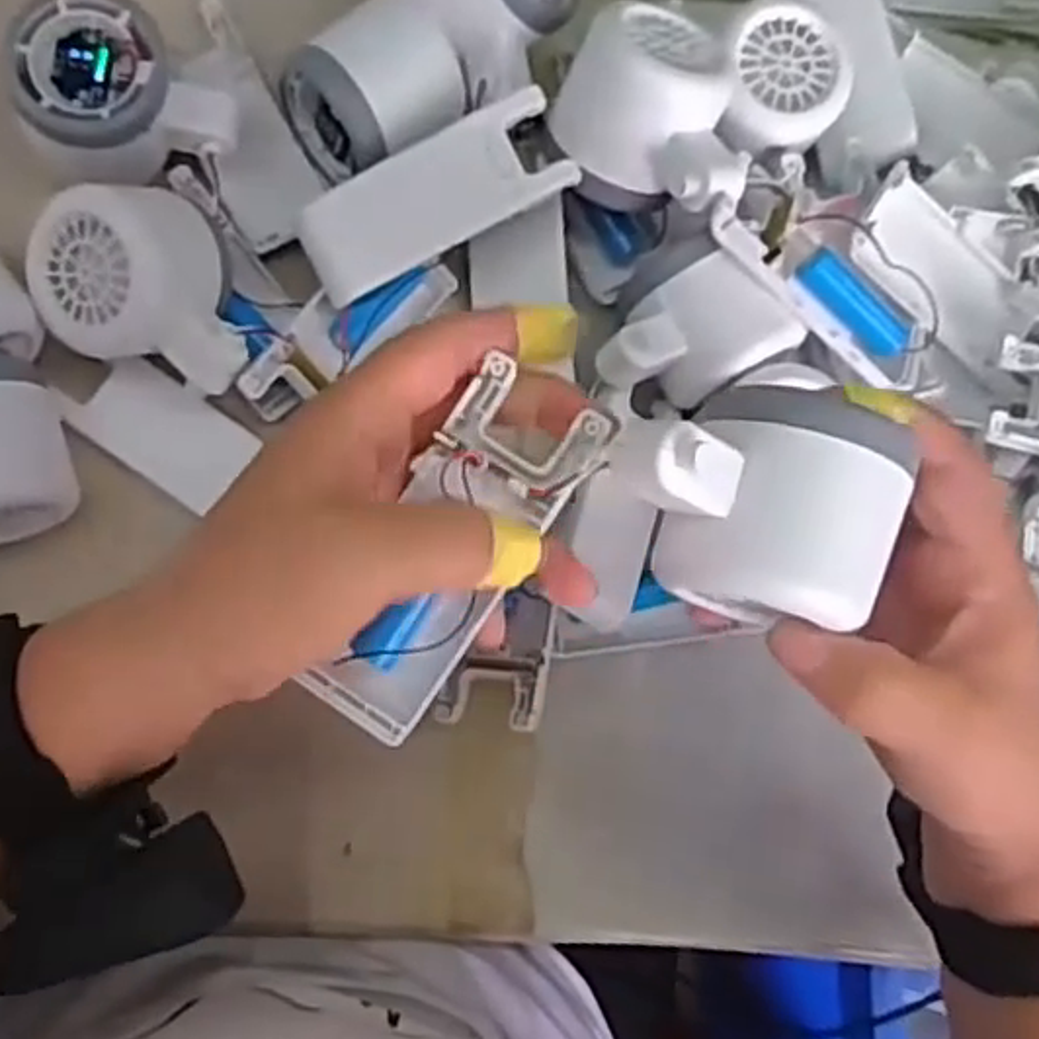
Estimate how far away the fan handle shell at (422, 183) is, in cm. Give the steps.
Endpoints: (300, 240), (544, 109)
Physical span ≈ 10.6 cm
Span in pixels = sqrt((544 - 300)^2 + (240 - 109)^2) = 277 px
Focal length ≈ 1110 px
Depth = focal length * physical span / span in pixels = 1110 * 10.6 / 277 = 42.5 cm
